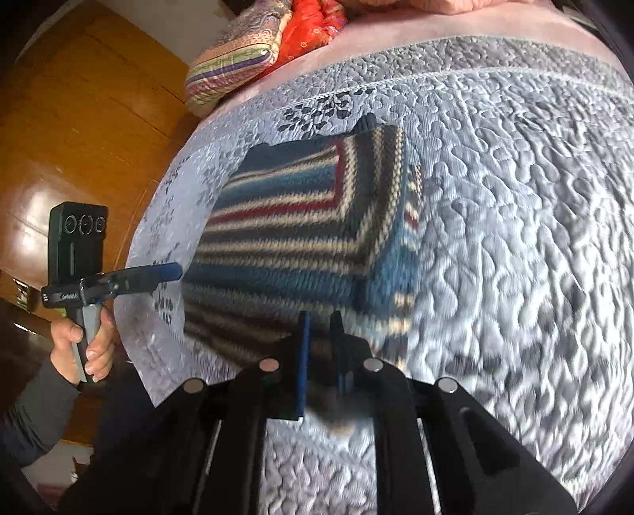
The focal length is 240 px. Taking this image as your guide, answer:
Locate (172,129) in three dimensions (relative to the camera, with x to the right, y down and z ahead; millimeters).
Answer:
(-1260, -1127, 1587)

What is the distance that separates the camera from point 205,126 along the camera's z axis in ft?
2.245

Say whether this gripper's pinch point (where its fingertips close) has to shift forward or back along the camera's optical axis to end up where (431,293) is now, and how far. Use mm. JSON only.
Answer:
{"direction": "forward", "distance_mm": 22}

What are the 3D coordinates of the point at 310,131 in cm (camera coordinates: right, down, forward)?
(-1.2, -18.3, 31.1)

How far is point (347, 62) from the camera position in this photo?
36.1 centimetres

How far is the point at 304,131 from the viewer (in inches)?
12.47

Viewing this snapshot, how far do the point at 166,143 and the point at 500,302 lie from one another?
2.258 m

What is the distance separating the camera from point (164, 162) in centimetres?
159.4

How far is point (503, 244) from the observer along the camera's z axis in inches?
5.16

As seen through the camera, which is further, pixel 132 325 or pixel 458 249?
pixel 132 325

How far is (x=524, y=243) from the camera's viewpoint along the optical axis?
122mm

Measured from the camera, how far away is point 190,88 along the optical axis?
0.666 metres

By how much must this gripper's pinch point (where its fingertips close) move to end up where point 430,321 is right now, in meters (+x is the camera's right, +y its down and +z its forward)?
(0.073, 0.004, 0.016)

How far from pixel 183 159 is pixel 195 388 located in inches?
31.96

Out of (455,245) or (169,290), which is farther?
(169,290)

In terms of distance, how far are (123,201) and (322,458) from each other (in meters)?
2.018

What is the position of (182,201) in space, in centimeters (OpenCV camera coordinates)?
(-32.2, -13.8, 49.6)

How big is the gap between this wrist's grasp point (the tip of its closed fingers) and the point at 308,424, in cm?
10.7

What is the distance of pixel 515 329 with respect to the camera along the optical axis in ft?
0.362

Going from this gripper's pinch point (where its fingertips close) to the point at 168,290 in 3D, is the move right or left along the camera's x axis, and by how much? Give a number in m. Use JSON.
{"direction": "left", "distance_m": 0.272}

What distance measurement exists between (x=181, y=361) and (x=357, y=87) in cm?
48.3

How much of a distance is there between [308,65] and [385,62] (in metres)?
0.244

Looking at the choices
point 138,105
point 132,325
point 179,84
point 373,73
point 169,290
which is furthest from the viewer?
point 179,84

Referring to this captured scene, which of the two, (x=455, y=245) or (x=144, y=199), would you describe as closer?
(x=455, y=245)

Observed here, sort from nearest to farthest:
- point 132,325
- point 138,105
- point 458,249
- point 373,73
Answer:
1. point 458,249
2. point 373,73
3. point 132,325
4. point 138,105

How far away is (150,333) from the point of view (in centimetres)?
37.3

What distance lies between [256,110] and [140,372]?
0.628 m
